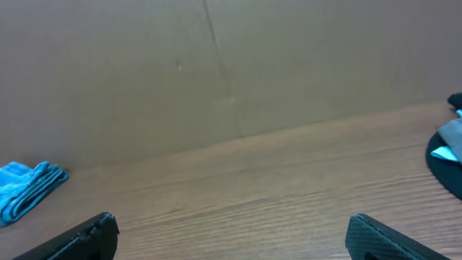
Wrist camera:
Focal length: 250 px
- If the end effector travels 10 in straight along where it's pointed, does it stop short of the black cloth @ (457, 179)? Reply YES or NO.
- NO
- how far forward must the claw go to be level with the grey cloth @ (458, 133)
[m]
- 0.261 m.
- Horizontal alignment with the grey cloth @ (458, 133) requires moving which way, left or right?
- Right!
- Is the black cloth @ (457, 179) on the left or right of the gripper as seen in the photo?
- Hmm, right.
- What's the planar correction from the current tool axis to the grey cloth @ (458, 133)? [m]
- The alignment correction needed for the grey cloth @ (458, 133) in the gripper's frame is 0.333 m right and 0.075 m down.
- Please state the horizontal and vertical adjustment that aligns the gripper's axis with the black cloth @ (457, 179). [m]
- Move the gripper 0.294 m right and 0.114 m down.
